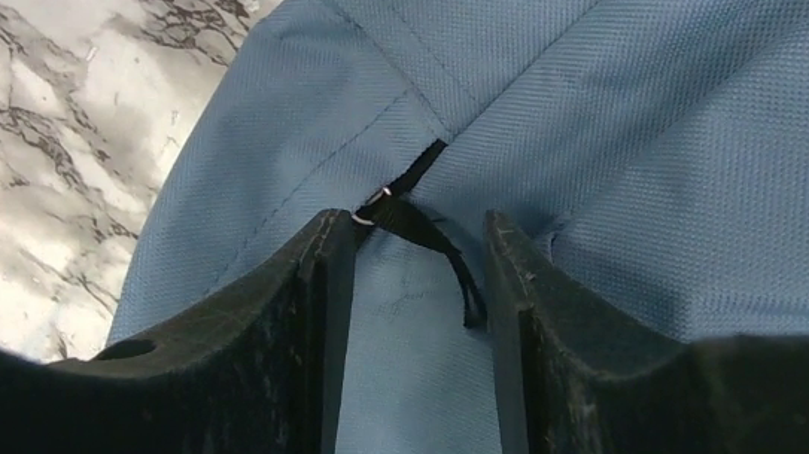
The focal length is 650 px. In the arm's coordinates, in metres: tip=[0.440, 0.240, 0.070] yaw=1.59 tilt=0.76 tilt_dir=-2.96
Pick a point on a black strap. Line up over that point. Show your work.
Black strap: at (389, 213)
Where the gripper would land: (432, 204)
Gap right in the image: about -0.012 m
Gap up in the image: about -0.003 m
Image right, in the arm's axes = (cos(yaw), sin(yaw)) = (cos(1.59), sin(1.59)) = (-0.019, 1.000)
Image up, in the arm's axes = (-sin(yaw), cos(yaw)) = (-1.000, -0.019)
Move = gap right * image right + gap up * image up = -0.012 * (-0.019, 1.000) + (-0.003) * (-1.000, -0.019) = (0.003, -0.012) m
New position = tip + move = (0.440, 0.240) + (0.003, -0.012) = (0.443, 0.228) m
Distance to move = sqrt(0.003^2 + (-0.012)^2) = 0.012 m
Lined up before the move (within 0.02 m)? 0.012 < 0.02, so yes
